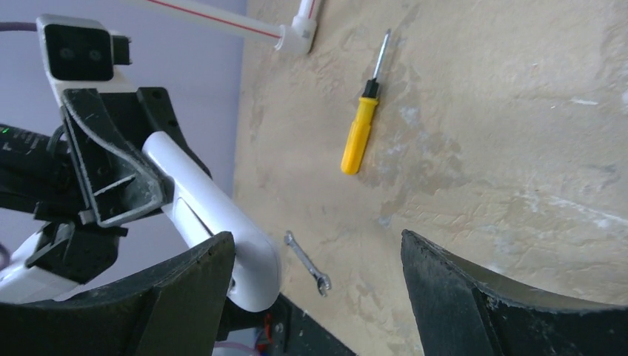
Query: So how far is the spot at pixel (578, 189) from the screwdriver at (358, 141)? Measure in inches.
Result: Around 7.5 in, point to point.
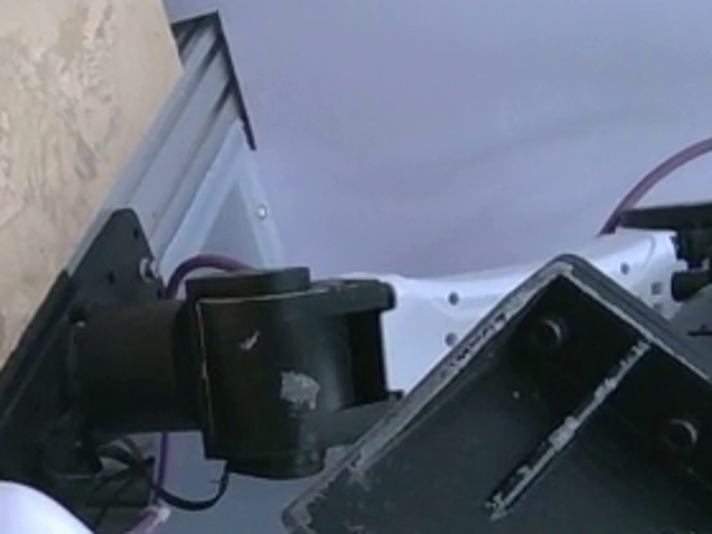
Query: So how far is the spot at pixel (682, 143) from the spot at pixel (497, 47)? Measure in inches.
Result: Around 5.3 in, point to point.
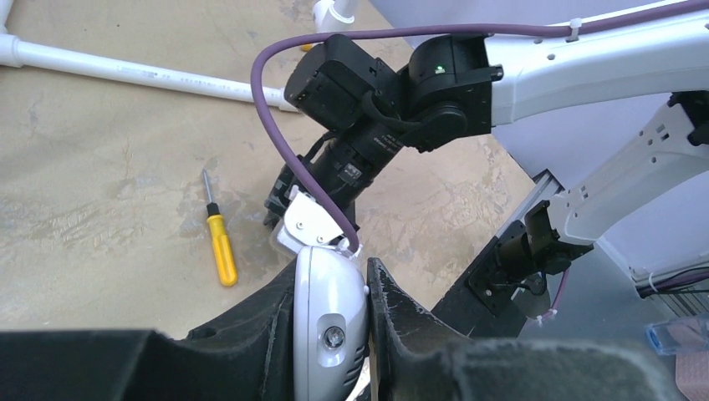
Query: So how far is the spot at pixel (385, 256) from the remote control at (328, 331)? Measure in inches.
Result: Around 16.5 in, point to point.
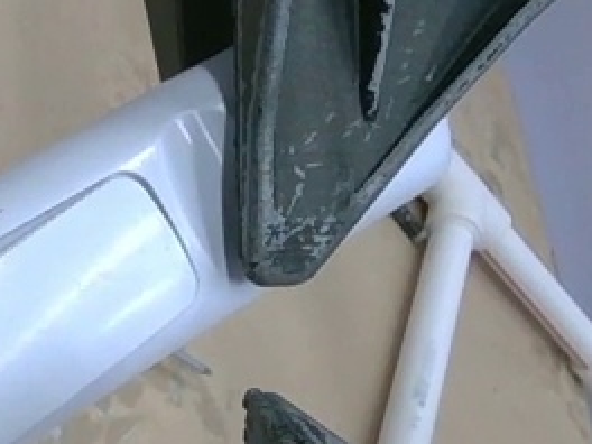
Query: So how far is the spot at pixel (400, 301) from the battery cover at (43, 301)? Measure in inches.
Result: Around 17.5 in, point to point.
